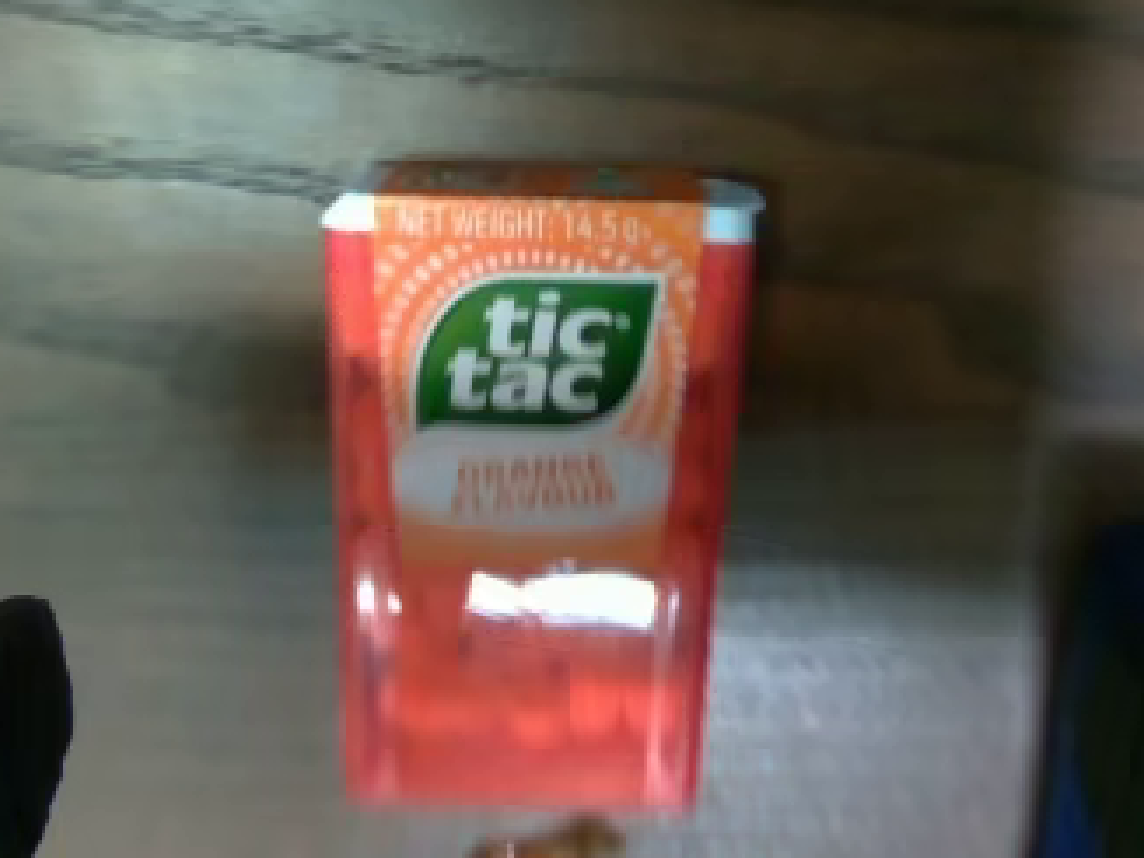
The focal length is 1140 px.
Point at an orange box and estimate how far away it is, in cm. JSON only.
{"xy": [537, 281], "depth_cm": 10.5}
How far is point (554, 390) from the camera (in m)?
0.108
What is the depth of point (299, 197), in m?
0.119
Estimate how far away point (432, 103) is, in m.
0.117
